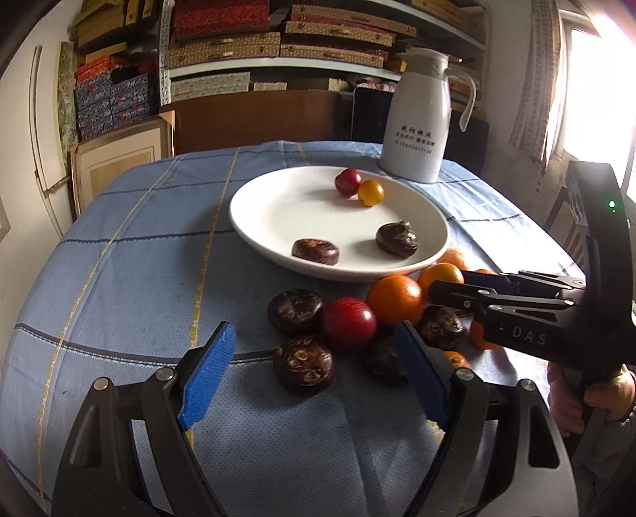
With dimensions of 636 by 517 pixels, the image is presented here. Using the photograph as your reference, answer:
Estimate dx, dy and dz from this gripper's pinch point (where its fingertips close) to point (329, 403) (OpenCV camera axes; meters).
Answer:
(0.010, 0.058, 0.010)

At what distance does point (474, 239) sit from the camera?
1.010 feet

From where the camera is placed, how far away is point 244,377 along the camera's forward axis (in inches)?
5.94

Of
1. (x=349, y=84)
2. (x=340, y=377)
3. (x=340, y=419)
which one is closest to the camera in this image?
(x=340, y=419)

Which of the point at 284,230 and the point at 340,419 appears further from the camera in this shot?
the point at 284,230

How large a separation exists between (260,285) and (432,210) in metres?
0.23

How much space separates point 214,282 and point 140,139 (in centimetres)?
111.1

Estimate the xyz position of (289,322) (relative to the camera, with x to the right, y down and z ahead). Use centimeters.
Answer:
(-1.7, 4.2, 16.6)

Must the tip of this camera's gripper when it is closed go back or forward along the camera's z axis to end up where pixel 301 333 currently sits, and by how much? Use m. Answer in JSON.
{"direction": "forward", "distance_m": 0.034}

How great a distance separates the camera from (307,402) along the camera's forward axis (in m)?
0.14

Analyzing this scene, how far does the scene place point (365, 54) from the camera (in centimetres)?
88.3

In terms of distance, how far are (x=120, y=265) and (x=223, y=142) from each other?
3.289ft

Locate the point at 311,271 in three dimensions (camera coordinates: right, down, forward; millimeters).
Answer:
(-3, 7, 188)

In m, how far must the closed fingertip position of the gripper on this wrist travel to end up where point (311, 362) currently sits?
0.03

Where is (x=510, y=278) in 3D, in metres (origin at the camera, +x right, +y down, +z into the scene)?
(0.162, 0.013, 0.154)

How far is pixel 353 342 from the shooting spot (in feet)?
0.50

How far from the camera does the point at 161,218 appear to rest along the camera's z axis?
11.66 inches

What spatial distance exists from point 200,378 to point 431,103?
1.749ft

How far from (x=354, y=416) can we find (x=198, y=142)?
48.06 inches

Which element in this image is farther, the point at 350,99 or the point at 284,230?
the point at 350,99

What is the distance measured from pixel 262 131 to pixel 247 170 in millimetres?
749

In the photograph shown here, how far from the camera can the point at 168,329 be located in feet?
0.56

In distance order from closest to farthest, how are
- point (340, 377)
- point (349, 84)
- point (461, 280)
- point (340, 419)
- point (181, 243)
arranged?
point (340, 419)
point (340, 377)
point (461, 280)
point (181, 243)
point (349, 84)

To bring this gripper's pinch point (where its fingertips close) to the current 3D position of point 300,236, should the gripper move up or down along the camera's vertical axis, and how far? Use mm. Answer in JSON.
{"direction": "up", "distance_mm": 63}

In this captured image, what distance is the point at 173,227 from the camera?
28.0 centimetres

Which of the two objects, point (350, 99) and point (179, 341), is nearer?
point (179, 341)

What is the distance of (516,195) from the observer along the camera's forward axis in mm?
1107
